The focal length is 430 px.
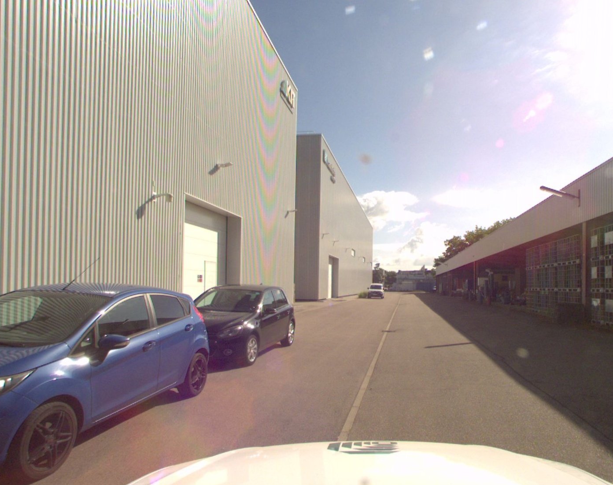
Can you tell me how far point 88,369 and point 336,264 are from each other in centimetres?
4440

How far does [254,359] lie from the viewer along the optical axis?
26.4 feet

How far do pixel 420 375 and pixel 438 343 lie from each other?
4.05 metres

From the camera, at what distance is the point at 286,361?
28.2 ft

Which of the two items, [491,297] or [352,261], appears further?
[352,261]

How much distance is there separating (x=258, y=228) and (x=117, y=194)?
10.6m

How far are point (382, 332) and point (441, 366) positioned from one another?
22.6ft

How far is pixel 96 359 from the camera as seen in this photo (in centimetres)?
405

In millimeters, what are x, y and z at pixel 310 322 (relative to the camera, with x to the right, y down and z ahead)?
(241, 3216, 17330)

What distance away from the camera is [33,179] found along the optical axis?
939cm

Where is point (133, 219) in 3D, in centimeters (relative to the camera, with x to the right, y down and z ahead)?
(-462, -57, 1240)

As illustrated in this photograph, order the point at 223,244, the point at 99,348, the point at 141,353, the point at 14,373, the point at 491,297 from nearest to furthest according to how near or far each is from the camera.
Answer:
1. the point at 14,373
2. the point at 99,348
3. the point at 141,353
4. the point at 223,244
5. the point at 491,297

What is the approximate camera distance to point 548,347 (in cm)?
905

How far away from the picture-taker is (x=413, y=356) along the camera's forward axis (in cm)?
909

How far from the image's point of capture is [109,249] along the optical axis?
11.4 meters

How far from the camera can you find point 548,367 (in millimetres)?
7008

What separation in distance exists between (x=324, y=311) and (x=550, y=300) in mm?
11776

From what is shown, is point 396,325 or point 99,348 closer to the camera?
point 99,348

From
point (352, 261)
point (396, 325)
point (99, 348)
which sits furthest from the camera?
point (352, 261)

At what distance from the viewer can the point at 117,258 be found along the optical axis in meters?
11.7

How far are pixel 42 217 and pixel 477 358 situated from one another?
9367 millimetres

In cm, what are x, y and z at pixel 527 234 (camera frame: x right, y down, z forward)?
(1263, -46, 2308)

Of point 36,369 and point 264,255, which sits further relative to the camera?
point 264,255
